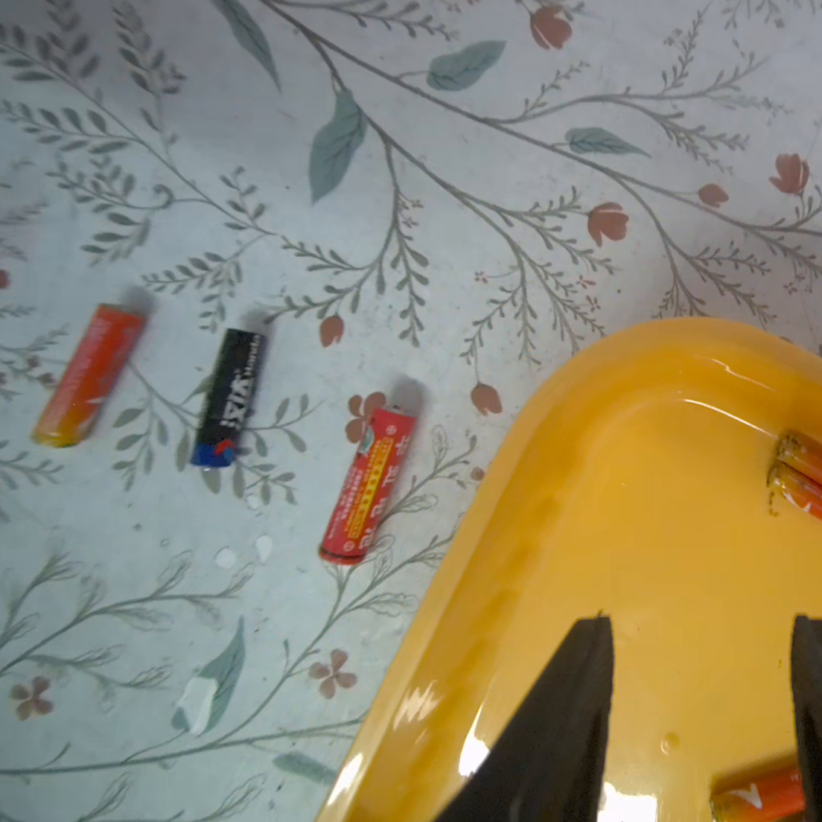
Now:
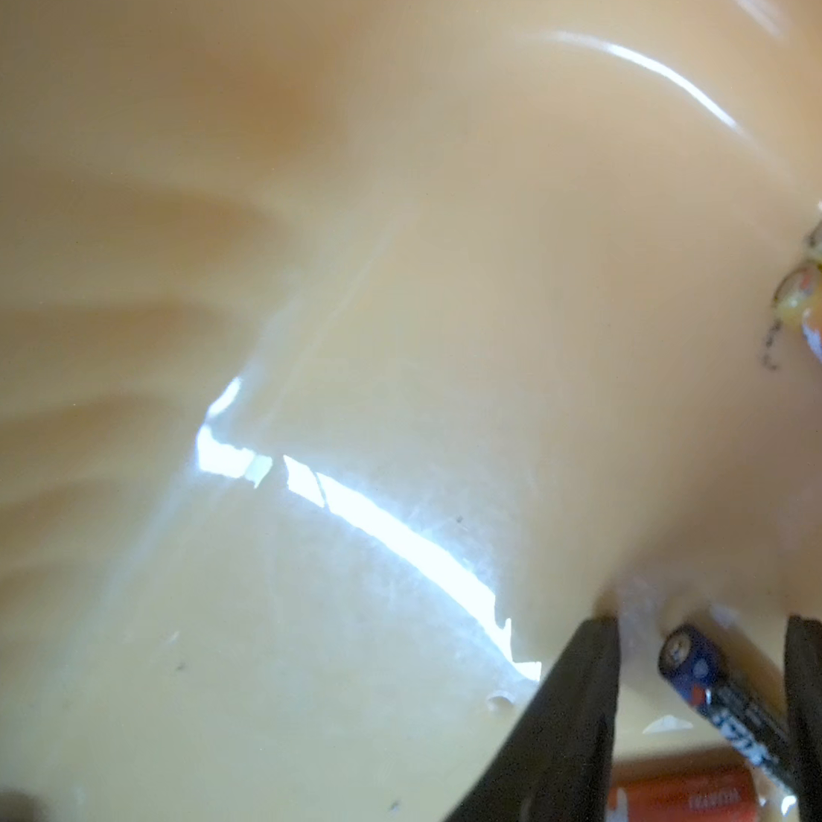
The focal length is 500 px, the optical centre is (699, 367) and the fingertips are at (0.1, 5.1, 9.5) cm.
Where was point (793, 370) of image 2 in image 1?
[785, 514]
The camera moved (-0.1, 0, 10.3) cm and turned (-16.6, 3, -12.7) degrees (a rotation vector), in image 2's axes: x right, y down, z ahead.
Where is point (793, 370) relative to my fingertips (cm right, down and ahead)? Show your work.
Same point in image 1: (785, 514)
Lens distortion: small, but non-square pixels can throw off triangulation
Estimated depth ≈ 9.2 cm
Right of the camera = (x - centre x) * depth / focal length = (793 - 699) * 9.2 / 500 = 1.7 cm
Down from the camera = (y - centre y) * depth / focal length = (370 - 367) * 9.2 / 500 = 0.1 cm
From the fingertips = (right, down, depth) - fingertips = (1.7, 0.1, 9.2) - (0.1, 5.1, 9.5) = (1.6, -5.0, -0.3) cm
Between the fingers? no
